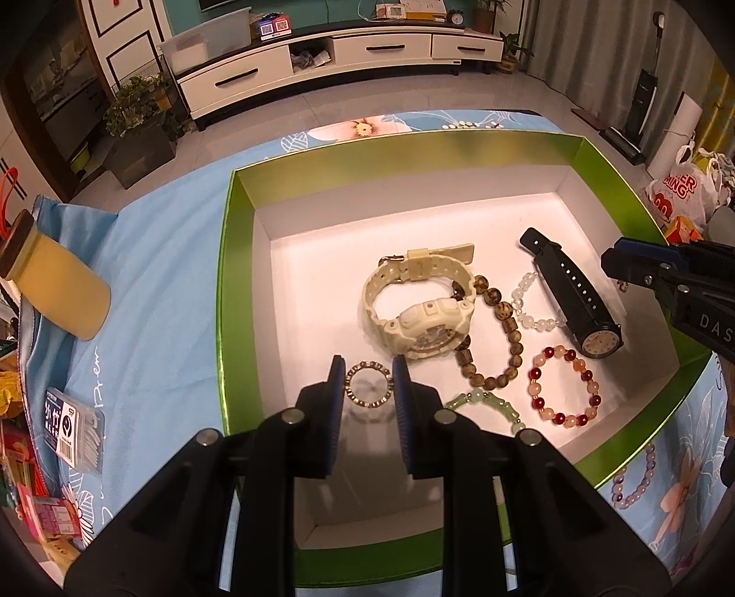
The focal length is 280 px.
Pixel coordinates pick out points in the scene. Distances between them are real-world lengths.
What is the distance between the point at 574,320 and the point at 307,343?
0.576ft

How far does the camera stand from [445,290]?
0.593 feet

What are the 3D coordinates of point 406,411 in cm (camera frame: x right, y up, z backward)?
(1.3, -3.8, -8.4)

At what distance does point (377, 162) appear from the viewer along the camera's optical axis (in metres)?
0.165

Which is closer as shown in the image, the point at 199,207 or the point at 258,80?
the point at 199,207

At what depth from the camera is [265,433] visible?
6.8cm

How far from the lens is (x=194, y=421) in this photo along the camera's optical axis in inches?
5.70

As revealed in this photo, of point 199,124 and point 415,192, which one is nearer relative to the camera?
point 415,192

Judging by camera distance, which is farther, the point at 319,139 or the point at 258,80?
the point at 258,80

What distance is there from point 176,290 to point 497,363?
24.3cm

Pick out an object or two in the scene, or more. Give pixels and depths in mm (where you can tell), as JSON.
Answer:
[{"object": "cream watch", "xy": [415, 303]}, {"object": "small beaded ring", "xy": [367, 384]}, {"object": "blue floral cloth", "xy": [151, 285], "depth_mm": 197}, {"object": "purple bracelet", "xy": [640, 477]}]

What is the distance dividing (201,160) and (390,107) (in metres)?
0.952

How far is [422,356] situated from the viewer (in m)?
0.154

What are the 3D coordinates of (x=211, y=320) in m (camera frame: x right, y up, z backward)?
(-0.112, -0.021, -0.180)

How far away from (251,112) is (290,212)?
1.538m

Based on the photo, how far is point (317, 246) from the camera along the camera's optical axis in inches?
7.88

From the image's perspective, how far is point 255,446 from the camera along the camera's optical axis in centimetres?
6.2

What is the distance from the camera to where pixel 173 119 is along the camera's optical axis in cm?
109.7
